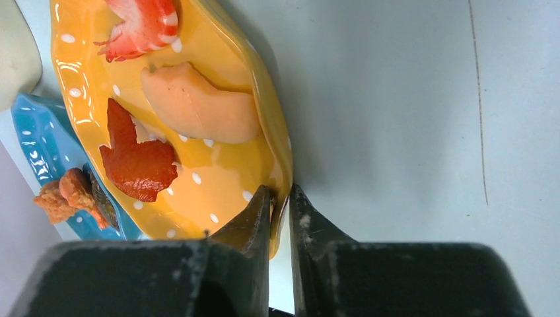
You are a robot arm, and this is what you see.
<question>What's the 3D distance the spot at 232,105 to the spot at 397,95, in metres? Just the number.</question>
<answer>0.068</answer>
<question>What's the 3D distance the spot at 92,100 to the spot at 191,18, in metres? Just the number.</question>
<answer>0.130</answer>
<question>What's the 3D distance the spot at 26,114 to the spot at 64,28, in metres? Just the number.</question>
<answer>0.185</answer>
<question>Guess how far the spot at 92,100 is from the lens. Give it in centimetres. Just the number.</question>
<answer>20.8</answer>
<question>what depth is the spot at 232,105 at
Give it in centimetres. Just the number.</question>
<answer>12.5</answer>
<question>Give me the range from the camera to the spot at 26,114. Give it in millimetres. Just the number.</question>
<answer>296</answer>
